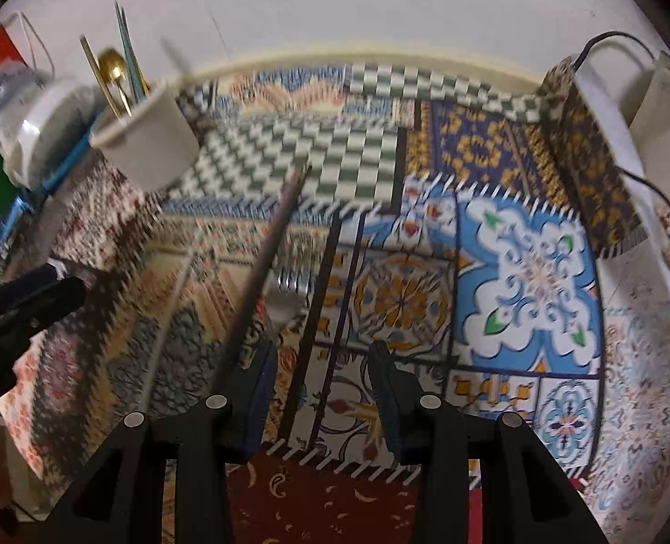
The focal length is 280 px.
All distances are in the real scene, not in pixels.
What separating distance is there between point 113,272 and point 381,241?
0.243m

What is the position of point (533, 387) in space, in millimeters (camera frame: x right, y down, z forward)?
(127, 71, 132)

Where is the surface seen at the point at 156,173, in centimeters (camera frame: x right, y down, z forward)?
(-16.9, -9.7, 21.6)

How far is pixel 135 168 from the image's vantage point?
200 mm

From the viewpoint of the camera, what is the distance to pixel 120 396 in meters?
0.155

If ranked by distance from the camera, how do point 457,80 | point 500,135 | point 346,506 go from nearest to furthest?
point 346,506
point 500,135
point 457,80

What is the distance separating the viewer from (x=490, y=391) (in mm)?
137

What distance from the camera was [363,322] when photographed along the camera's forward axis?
6.45 inches

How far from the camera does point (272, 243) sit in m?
0.193

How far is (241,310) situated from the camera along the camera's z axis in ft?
0.574

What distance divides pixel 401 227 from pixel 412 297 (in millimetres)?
49

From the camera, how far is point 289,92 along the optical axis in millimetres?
266

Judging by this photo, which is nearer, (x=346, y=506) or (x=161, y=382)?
(x=346, y=506)

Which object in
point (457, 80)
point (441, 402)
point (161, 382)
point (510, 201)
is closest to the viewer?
point (441, 402)

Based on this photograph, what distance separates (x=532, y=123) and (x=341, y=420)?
0.343m

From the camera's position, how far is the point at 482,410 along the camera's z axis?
0.437ft

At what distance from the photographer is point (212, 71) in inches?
10.75

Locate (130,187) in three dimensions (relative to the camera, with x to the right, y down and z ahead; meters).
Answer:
(-0.235, -0.101, 0.250)

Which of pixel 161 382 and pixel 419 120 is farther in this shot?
pixel 419 120

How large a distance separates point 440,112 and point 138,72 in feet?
1.014

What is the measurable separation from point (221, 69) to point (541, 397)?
46.4 cm

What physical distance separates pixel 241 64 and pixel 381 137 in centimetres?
21.6
